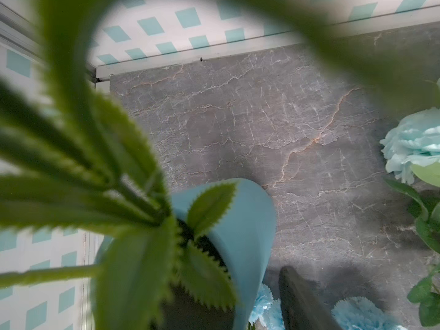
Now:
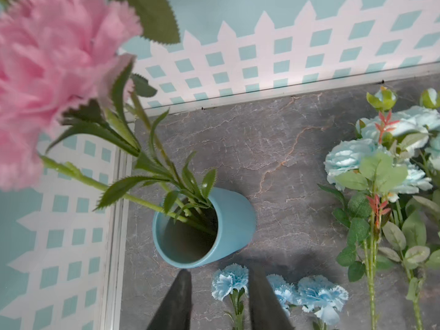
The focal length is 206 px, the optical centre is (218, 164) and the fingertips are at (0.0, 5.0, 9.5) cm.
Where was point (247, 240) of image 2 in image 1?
[265, 251]
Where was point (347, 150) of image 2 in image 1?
out of view
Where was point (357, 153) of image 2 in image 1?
out of view
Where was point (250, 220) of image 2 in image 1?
[270, 221]
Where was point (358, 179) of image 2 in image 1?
out of view
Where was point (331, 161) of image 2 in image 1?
[412, 142]
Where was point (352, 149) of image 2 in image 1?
out of view
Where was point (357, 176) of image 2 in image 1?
out of view
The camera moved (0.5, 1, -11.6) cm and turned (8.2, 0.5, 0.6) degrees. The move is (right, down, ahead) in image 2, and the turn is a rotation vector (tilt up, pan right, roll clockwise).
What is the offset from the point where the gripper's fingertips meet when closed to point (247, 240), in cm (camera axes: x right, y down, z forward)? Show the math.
Same point in image 1: (265, 251)
Lens distortion: small
Corrected for the turn = (265, 251) rotated by (-8.2, -0.5, -0.6) degrees = (268, 287)
Shift in y = 287 - 240 = 47 px
Pixels from centre = 287 - 164 = 123 px
Depth = (focal length * move down - pixels from centre * move ahead) / shift = (206 * 1 - 123 * (-11.6)) / 47 = (206 - (-1426.8)) / 47 = 1632.8 / 47 = 34.7 cm
Right of the camera ≈ 4.8 cm
Down from the camera ≈ 11.9 cm
Offset = (right, down, depth) - fingertips = (4.8, 11.9, 34.7) - (0.0, 5.0, 9.5) = (4.8, 6.9, 25.2) cm
Would closing now pinch that exact spot? no
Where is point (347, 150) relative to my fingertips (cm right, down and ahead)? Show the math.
Same point in image 1: out of view, so can't triangulate
Depth ≈ 27.8 cm
Right of the camera = (x - centre x) * depth / focal length = (347 - 218) * 27.8 / 206 = 17.4 cm
Down from the camera = (y - centre y) * depth / focal length = (150 - 164) * 27.8 / 206 = -1.9 cm
Offset = (right, down, depth) - fingertips = (17.4, -1.9, 27.8) - (0.0, 5.0, 9.5) = (17.4, -6.9, 18.3) cm
Would closing now pinch that exact spot? no
